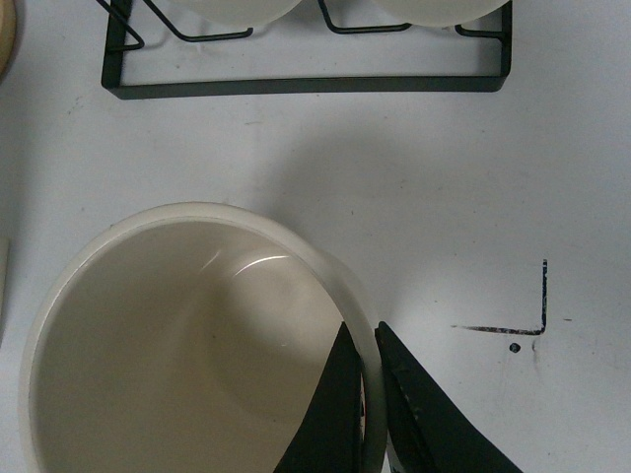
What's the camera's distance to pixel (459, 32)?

200 millimetres

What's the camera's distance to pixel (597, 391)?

179 millimetres

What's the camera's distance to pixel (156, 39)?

236 millimetres

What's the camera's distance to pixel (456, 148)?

203 millimetres

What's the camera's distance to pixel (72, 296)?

99 millimetres

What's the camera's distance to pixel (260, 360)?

162 millimetres

